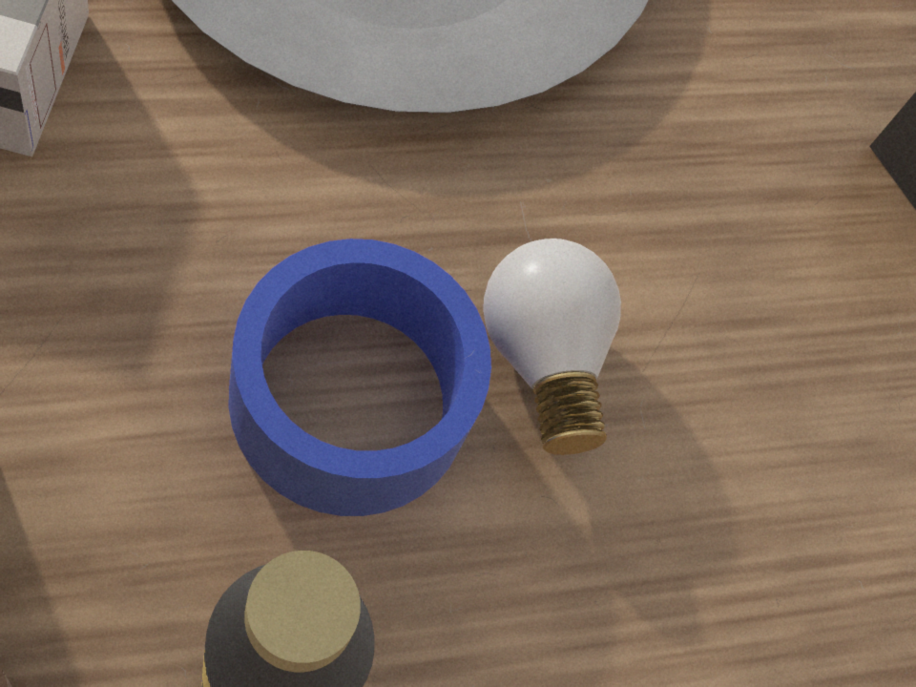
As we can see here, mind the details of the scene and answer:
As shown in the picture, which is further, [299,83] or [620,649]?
[299,83]

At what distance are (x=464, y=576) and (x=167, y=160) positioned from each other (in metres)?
0.215

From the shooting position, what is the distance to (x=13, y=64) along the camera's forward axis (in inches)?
20.88

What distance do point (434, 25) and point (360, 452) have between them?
23.0cm

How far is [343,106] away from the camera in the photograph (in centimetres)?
62.1

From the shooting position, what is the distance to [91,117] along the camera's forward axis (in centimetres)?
59.6

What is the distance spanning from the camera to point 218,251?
1.910ft

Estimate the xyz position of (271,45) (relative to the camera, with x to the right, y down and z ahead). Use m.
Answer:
(-0.081, -0.129, 0.608)

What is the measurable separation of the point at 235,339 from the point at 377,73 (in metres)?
0.158

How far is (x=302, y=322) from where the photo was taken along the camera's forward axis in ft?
1.884

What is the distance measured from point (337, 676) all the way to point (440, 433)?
0.453ft

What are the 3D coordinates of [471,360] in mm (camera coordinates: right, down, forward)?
(5, 6, 530)

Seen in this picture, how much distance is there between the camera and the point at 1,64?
1.737ft

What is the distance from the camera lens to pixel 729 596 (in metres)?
0.562

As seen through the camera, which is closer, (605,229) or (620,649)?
(620,649)

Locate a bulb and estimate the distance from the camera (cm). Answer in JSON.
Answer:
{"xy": [556, 334], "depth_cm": 54.2}

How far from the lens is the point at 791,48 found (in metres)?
0.679

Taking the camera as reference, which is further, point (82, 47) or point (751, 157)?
point (751, 157)
